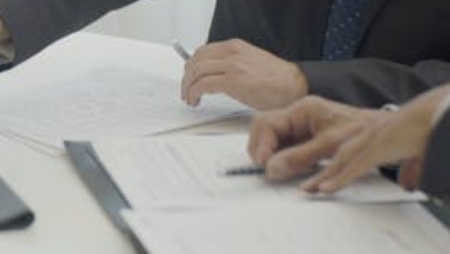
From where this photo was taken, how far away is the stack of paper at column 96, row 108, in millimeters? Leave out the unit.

1842

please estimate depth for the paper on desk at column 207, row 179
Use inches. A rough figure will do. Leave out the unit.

65

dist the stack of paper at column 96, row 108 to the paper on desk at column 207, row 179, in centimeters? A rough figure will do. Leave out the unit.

22

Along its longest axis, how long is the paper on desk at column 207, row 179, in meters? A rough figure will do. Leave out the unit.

0.28

